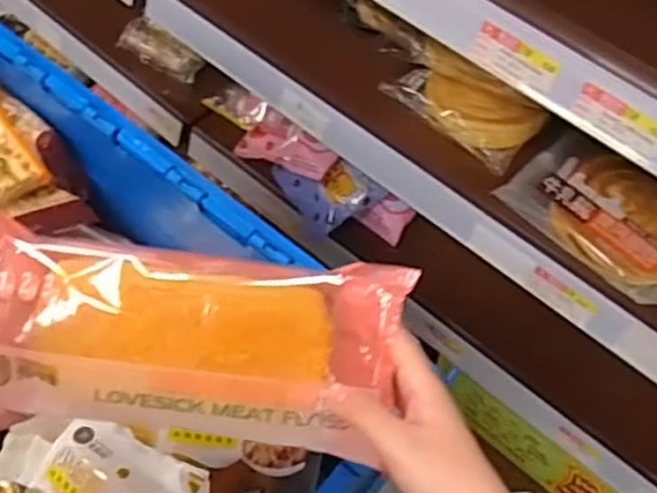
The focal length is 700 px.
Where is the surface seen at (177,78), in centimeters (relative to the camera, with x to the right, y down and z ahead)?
(-23.8, -26.6, 111.4)

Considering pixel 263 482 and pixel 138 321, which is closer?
pixel 138 321

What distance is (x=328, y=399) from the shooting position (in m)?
0.367

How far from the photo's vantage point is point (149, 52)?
112.4 cm

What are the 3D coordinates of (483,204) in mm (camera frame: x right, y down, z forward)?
(150, -41, 674)

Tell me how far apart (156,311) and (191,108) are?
2.570 ft

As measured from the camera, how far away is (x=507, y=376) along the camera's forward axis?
34.68 inches

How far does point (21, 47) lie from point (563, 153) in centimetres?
50.9

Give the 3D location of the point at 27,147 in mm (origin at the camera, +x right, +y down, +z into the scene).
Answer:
(-270, -89, 638)

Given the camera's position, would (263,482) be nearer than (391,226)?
Yes

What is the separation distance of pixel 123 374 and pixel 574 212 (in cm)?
43.5

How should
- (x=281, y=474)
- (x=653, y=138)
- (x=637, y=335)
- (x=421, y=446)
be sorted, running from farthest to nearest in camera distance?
1. (x=637, y=335)
2. (x=281, y=474)
3. (x=653, y=138)
4. (x=421, y=446)

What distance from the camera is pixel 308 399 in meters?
0.374

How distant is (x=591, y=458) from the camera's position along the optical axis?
2.826 ft

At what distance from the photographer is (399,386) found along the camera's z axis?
1.227 ft

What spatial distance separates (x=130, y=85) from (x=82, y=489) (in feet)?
2.613

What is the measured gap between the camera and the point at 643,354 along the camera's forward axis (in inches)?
24.40

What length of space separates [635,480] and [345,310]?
24.54 inches

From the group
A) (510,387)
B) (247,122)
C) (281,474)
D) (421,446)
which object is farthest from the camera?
(247,122)

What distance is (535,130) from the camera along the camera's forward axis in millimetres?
691

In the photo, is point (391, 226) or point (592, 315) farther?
point (391, 226)

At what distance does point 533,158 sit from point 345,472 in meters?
0.367

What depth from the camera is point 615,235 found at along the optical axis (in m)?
0.618
